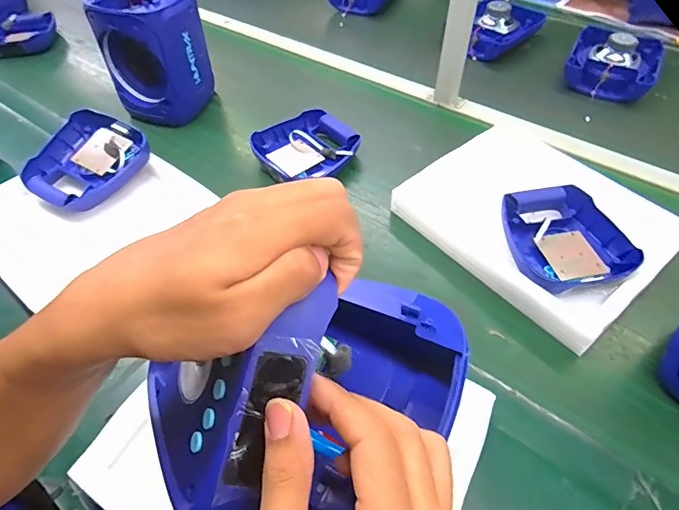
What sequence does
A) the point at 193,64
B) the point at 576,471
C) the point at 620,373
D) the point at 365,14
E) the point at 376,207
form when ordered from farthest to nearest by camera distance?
the point at 365,14, the point at 193,64, the point at 376,207, the point at 620,373, the point at 576,471

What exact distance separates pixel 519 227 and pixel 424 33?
84.4 centimetres

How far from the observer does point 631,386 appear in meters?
0.53

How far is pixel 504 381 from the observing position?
1.773ft

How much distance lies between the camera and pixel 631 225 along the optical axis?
647 mm

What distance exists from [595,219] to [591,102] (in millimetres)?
434

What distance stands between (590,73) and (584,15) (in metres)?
0.40

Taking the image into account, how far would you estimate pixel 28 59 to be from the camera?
1135 mm

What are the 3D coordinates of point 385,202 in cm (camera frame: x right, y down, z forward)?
(8.1, -9.2, 76.2)

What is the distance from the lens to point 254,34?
1.17 m

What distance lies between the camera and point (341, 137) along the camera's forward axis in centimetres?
83.2

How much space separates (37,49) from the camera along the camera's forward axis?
1151mm

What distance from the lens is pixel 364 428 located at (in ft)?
0.65

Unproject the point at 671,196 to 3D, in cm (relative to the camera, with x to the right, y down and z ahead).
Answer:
(57.0, -10.1, 74.3)

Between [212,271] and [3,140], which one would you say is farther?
[3,140]

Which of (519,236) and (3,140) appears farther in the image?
(3,140)

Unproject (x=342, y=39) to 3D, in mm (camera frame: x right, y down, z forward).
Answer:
(9, -617, 1257)

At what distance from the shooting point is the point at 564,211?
0.69 metres

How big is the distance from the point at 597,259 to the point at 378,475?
563mm

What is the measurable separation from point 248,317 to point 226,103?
0.98 metres

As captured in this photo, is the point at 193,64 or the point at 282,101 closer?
the point at 193,64

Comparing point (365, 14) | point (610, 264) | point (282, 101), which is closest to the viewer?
point (610, 264)

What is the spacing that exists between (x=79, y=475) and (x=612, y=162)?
3.046 ft
